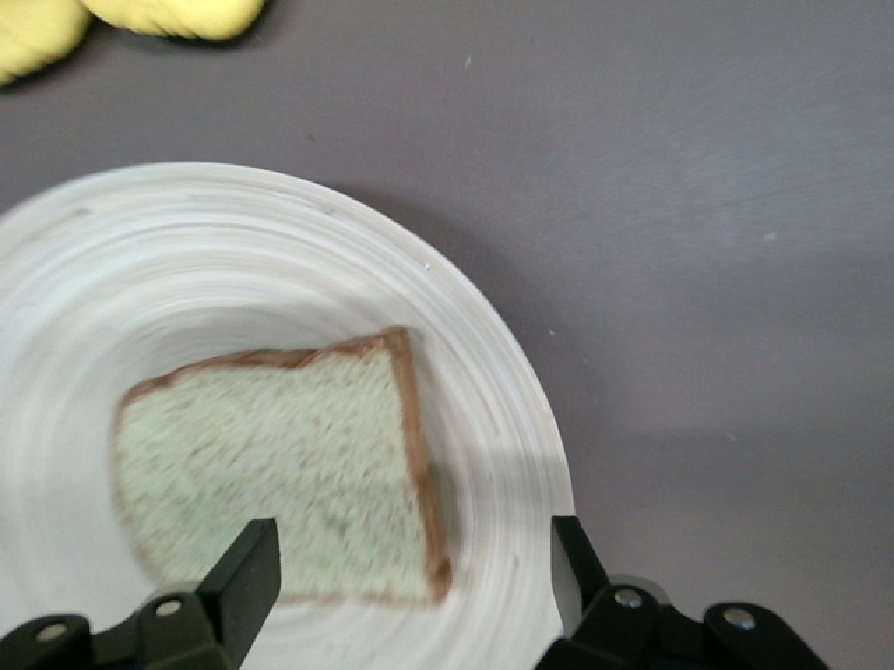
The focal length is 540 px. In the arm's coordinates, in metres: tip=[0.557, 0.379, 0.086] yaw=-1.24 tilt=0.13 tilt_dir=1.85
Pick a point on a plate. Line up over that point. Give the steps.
Plate: at (141, 271)
Where the gripper would land: (441, 467)
Gap right in the picture ≈ -0.120 m
Gap up in the picture ≈ 0.080 m
Picture right, in the arm's axes = (cos(yaw), sin(yaw)) = (cos(-1.24), sin(-1.24)) = (0.325, -0.946)
Picture up, in the arm's axes = (-sin(yaw), cos(yaw)) = (0.946, 0.325)
Move = gap right × picture right + gap up × picture up = -0.120 × (0.325, -0.946) + 0.080 × (0.946, 0.325) = (0.037, 0.140) m
New position = tip + move = (0.557, 0.379) + (0.037, 0.140) = (0.594, 0.519) m
Distance to move = √(0.037² + 0.140²) = 0.145 m
Lined up already (within 0.02 m)? 0.145 ≥ 0.02, so no
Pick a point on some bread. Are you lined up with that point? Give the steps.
Bread: at (305, 438)
Where the gripper would land: (441, 467)
Gap right in the picture ≈ -0.054 m
Gap up in the picture ≈ 0.013 m
Picture right, in the arm's axes = (cos(yaw), sin(yaw)) = (cos(-1.24), sin(-1.24)) = (0.325, -0.946)
Picture up, in the arm's axes = (-sin(yaw), cos(yaw)) = (0.946, 0.325)
Move = gap right × picture right + gap up × picture up = -0.054 × (0.325, -0.946) + 0.013 × (0.946, 0.325) = (-0.005, 0.055) m
New position = tip + move = (0.557, 0.379) + (-0.005, 0.055) = (0.552, 0.434) m
Distance to move = √((-0.005)² + 0.055²) = 0.055 m
Lined up (within 0.02 m)? 0.055 ≥ 0.02, so no
